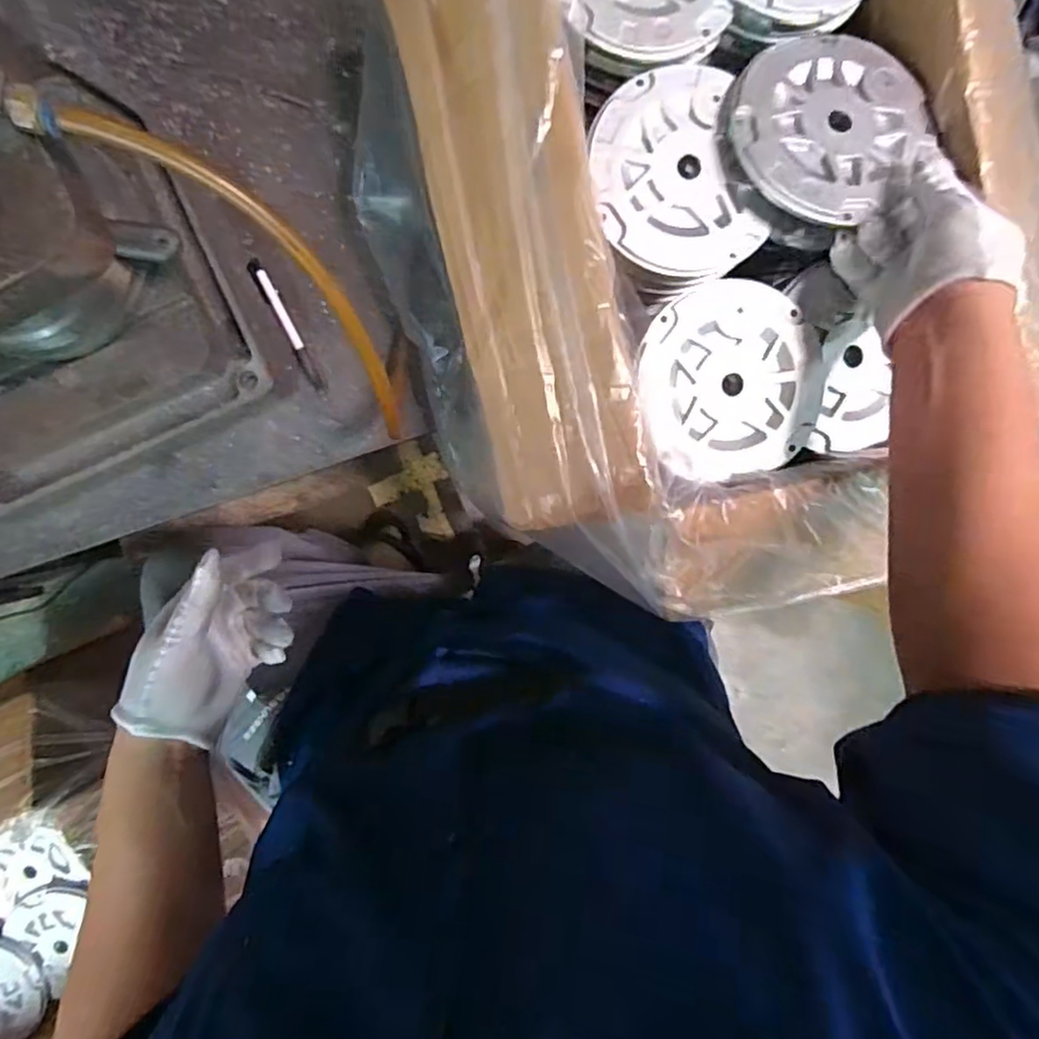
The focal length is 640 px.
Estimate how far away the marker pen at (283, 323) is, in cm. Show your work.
Edges: (252, 260), (322, 390)
Real size across the line of sight ≈ 14.2 cm
Apparent size = √((322 - 252)² + (390 - 260)²) = 148 px
Distance from the camera = focal length × real size / apparent size = 640 × 14.2 / 148 = 61.4 cm
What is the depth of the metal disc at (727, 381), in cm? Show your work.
Edges: (727, 278), (727, 484)
Real size across the line of sight ≈ 14.5 cm
Apparent size = 484 - 278 = 206 px
Distance from the camera = focal length × real size / apparent size = 640 × 14.5 / 206 = 45.0 cm
